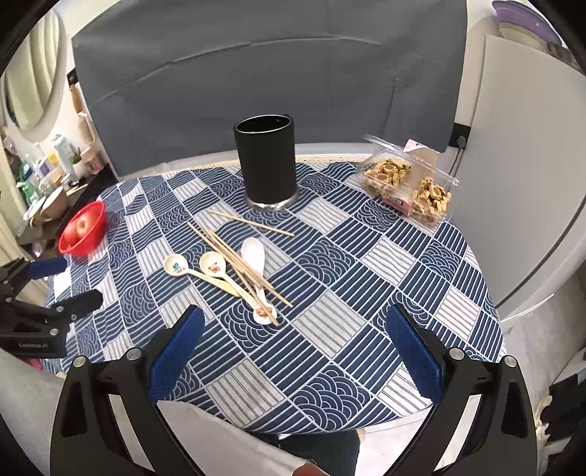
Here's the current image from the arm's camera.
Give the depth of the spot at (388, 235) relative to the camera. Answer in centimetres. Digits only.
37.3
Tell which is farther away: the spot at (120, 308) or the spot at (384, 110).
spot at (384, 110)
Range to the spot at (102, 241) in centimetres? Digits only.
40.8
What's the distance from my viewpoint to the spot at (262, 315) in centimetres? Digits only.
27.9
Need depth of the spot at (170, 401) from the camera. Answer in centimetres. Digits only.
21.0
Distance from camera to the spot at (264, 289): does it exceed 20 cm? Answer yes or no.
Yes
